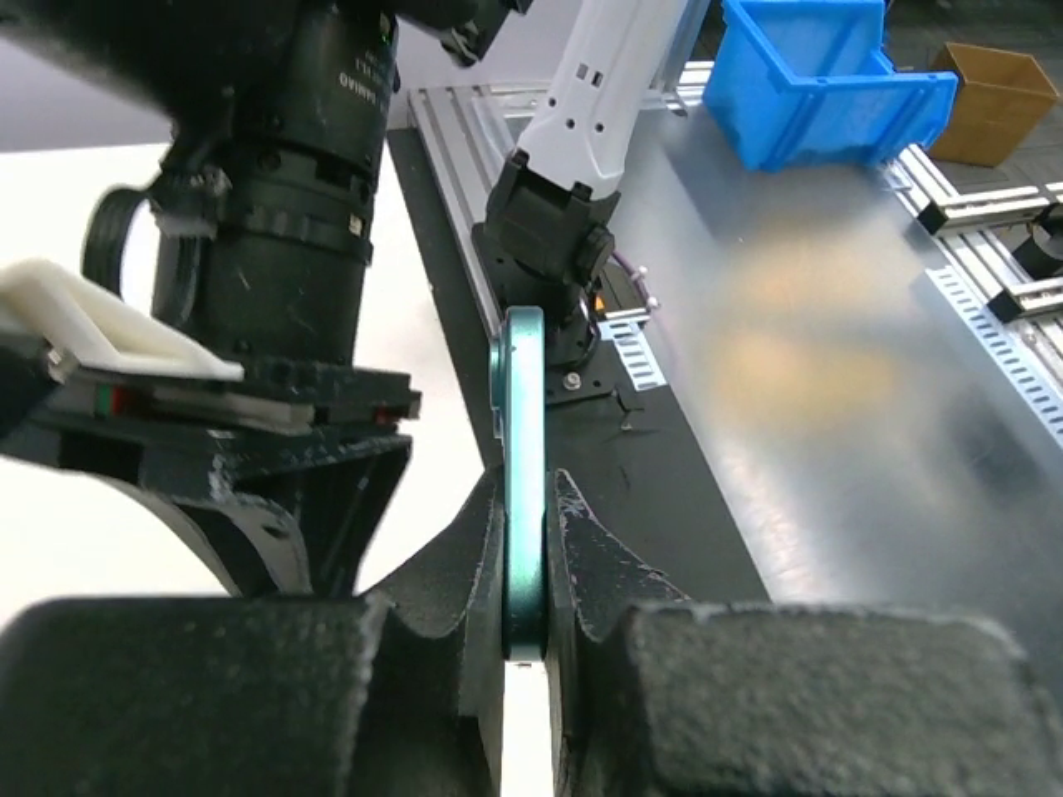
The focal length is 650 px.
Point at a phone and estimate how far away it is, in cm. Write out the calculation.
Position in the image: (527, 474)
Endpoints: (521, 306), (526, 661)
Apparent span = sqrt((526 - 521)**2 + (661 - 306)**2) = 355 px
True span ~ 6.5 cm
Distance = focal length * true span / apparent span = 650 * 6.5 / 355 = 11.9 cm
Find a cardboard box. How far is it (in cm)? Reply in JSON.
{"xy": [995, 100], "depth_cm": 233.8}
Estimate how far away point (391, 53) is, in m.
0.183
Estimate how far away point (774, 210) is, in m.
0.686
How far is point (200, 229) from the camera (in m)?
0.164
